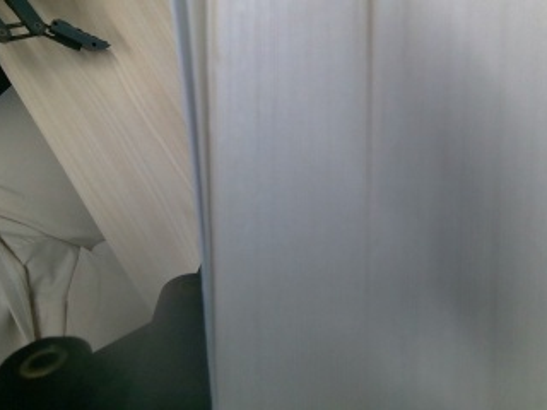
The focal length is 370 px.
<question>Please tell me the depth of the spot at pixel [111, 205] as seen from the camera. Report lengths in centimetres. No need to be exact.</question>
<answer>31 centimetres</answer>
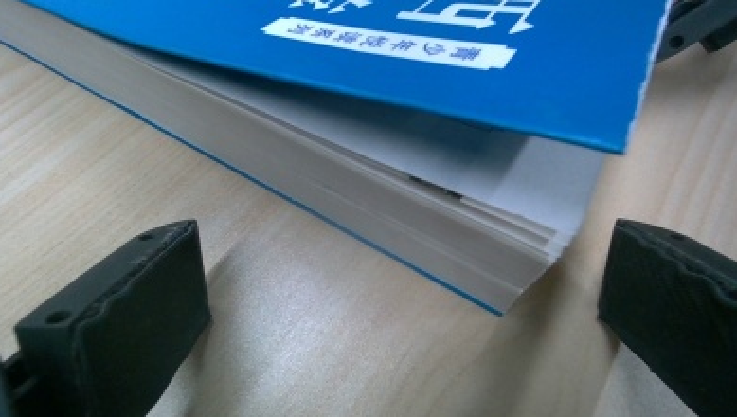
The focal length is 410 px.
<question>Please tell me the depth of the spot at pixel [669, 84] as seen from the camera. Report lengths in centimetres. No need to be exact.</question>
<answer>13 centimetres</answer>
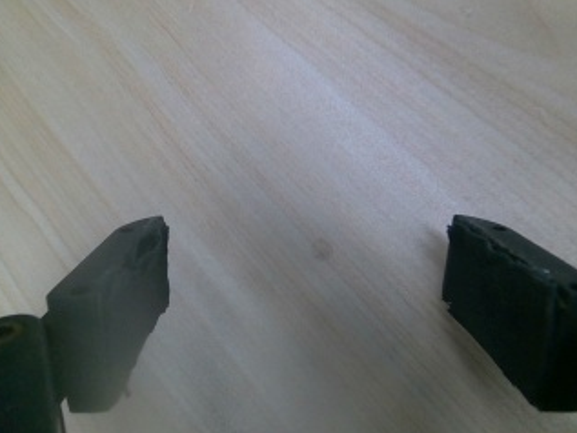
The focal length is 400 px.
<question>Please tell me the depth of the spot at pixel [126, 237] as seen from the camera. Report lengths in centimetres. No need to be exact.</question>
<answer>8 centimetres</answer>
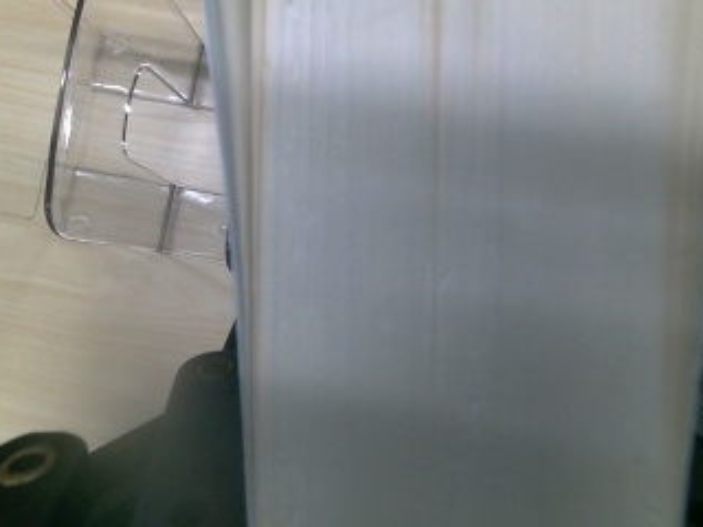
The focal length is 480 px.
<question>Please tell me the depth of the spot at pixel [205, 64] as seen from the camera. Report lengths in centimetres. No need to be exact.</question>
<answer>32 centimetres</answer>
